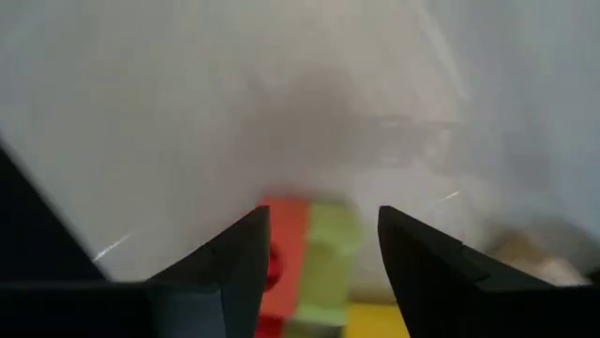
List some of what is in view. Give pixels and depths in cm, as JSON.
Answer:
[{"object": "red block", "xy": [286, 246], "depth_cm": 16.0}, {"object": "green block", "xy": [330, 253], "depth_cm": 16.6}]

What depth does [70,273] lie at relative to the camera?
210 millimetres

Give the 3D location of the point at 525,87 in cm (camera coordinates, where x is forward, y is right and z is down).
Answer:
(16.1, 12.0, -4.4)

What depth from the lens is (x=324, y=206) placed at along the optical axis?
18.2 cm

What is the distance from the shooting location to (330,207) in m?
0.182

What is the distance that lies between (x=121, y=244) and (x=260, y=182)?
4.18 inches

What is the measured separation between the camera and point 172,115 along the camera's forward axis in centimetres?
17.9

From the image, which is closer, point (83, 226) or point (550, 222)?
point (550, 222)

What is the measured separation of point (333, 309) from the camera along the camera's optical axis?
0.552ft

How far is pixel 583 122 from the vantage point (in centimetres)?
16.3

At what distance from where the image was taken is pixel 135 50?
0.172 m

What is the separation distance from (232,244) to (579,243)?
21.2 cm

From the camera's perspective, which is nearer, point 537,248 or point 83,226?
point 537,248

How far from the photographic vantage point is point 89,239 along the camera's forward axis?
0.204 m

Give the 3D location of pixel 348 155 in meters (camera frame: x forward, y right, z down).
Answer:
(0.177, 0.028, -0.008)

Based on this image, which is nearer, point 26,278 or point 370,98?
point 370,98

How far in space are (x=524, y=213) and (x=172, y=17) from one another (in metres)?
0.230

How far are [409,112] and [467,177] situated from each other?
5.2cm
